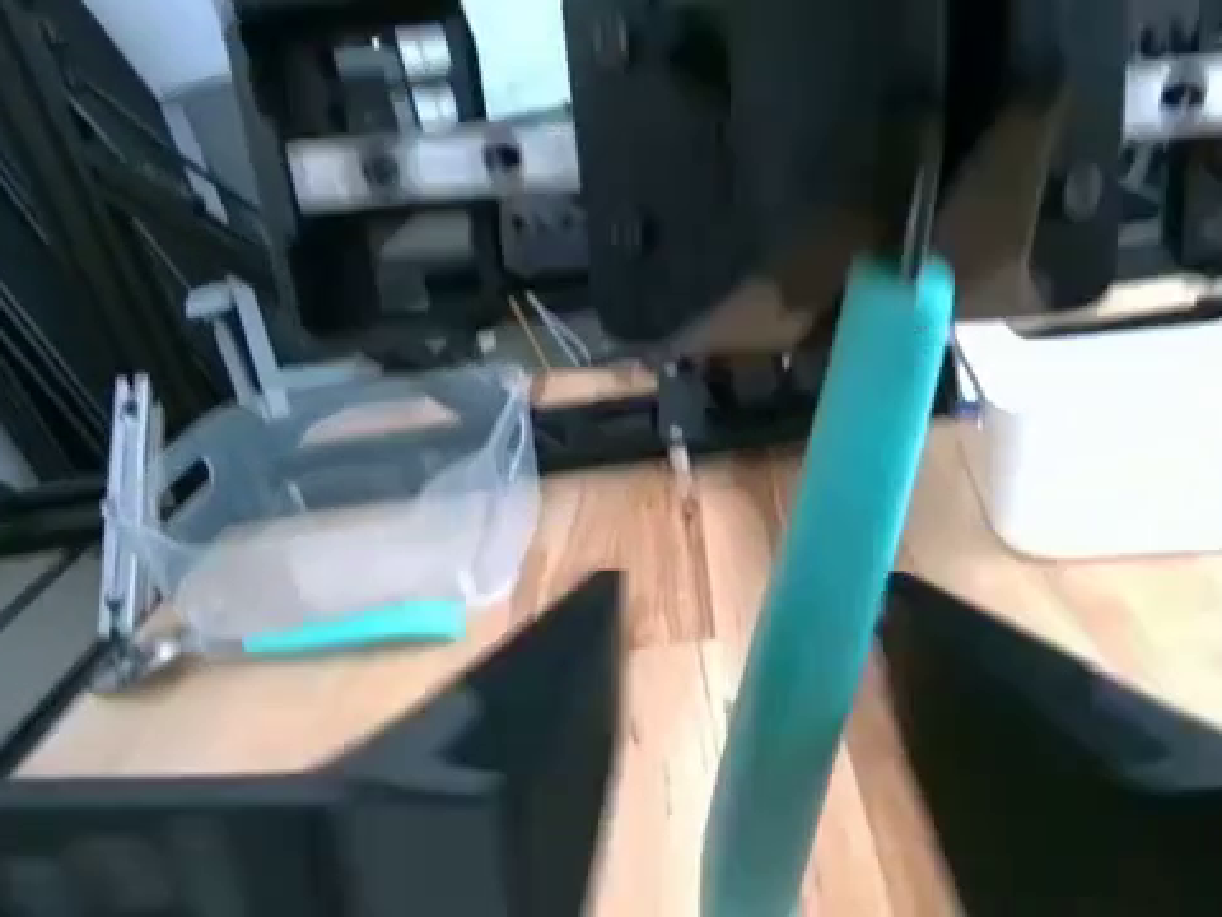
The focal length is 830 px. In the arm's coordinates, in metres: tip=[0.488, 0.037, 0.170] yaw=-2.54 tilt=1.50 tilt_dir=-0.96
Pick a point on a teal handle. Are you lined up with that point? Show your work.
Teal handle: pixel (836, 533)
Spot straight below the gripper: (765, 597)
Error right in the image ~ 0.007 m
Error up in the image ~ -0.027 m, ignoring height (the point only appears above the landing spot because of the viewpoint)
Image right, in the arm's axes = (cos(yaw), sin(yaw)) = (cos(-2.54), sin(-2.54)) = (-0.824, -0.566)
Image up, in the arm's axes = (-sin(yaw), cos(yaw)) = (0.566, -0.824)
Move = error right * image right + error up * image up = 0.007 * (-0.824, -0.566) + (-0.027) * (0.566, -0.824) = (-0.021, 0.018) m
New position = tip + move = (0.488, 0.037) + (-0.021, 0.018) = (0.467, 0.055) m
Distance to move = sqrt((-0.021)**2 + 0.018**2) = 0.028 m
Lined up (within 0.02 m)? 0.028 >= 0.02, so no
